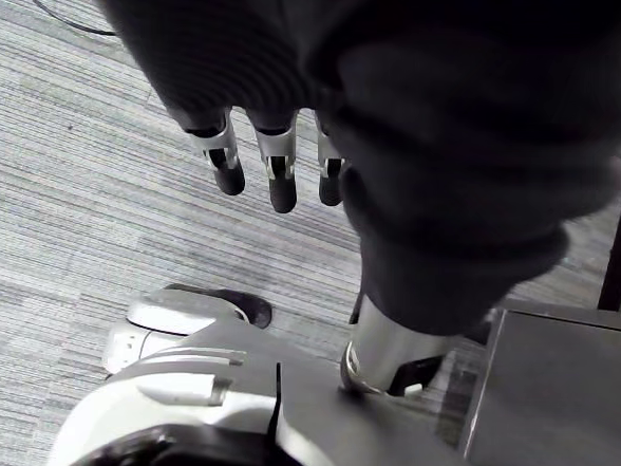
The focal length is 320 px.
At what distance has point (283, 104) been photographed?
8.5 cm

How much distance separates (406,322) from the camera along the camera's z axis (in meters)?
0.07

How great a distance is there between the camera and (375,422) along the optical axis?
88mm

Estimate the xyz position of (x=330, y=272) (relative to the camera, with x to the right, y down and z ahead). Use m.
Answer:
(0.036, 0.074, 0.583)

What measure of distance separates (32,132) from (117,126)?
0.13m

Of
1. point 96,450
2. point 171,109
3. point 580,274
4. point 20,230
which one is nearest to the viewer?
point 96,450

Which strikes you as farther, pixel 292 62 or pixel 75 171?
pixel 75 171

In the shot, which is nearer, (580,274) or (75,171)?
(75,171)

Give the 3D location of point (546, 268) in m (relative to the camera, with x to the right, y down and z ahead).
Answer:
(0.052, 0.008, 0.068)

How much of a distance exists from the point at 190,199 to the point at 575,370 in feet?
1.84

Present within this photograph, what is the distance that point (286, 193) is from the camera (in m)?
0.20

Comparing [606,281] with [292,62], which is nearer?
[292,62]

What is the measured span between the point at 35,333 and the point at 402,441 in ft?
2.12

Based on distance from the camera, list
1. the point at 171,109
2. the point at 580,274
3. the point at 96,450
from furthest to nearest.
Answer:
the point at 580,274 > the point at 171,109 > the point at 96,450

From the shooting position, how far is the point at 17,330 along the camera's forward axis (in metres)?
0.51

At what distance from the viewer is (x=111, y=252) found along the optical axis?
0.54 m

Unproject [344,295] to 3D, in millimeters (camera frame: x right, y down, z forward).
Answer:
(64, 118, 586)

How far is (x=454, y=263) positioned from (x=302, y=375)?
0.171 ft

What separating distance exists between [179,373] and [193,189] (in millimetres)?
530

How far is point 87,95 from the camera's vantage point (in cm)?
54.0

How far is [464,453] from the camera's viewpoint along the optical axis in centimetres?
38.7

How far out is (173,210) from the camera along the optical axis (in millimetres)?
551

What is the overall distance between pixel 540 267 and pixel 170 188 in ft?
1.87
